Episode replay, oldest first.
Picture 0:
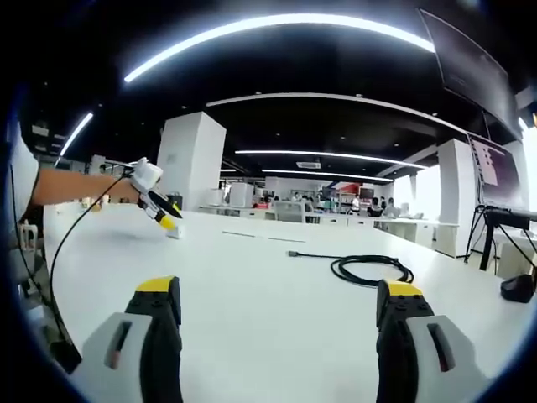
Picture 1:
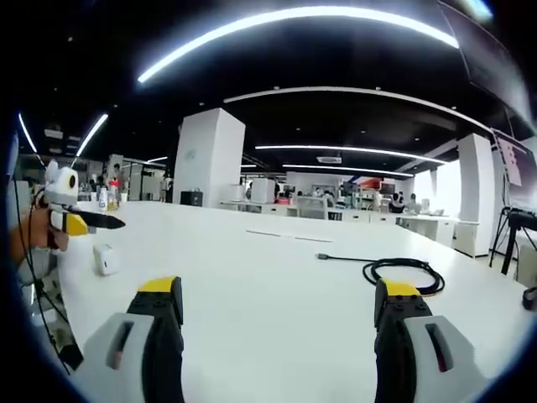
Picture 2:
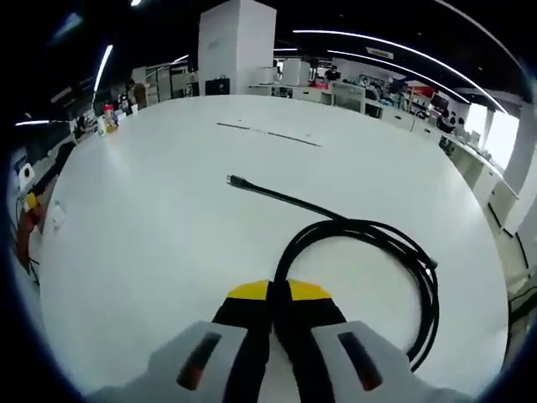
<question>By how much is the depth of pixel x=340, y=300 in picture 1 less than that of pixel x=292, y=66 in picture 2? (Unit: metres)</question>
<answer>1.647 m</answer>
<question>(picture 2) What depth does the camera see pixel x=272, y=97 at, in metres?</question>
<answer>around 0.872 m</answer>
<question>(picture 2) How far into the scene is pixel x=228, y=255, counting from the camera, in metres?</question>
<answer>around 0.142 m</answer>
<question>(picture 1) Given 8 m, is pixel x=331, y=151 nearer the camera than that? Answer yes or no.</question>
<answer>yes</answer>
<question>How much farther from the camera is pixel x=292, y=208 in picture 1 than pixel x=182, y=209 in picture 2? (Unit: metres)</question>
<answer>2.372 m</answer>
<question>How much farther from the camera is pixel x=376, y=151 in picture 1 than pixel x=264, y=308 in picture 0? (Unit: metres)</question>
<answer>4.264 m</answer>
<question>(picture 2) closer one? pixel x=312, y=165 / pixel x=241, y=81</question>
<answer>pixel x=312, y=165</answer>
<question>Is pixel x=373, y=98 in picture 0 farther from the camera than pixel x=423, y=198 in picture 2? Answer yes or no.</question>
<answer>yes</answer>
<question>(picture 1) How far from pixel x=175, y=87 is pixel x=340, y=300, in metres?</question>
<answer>around 3.545 m</answer>
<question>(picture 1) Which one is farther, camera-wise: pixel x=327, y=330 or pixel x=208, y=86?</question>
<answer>pixel x=208, y=86</answer>
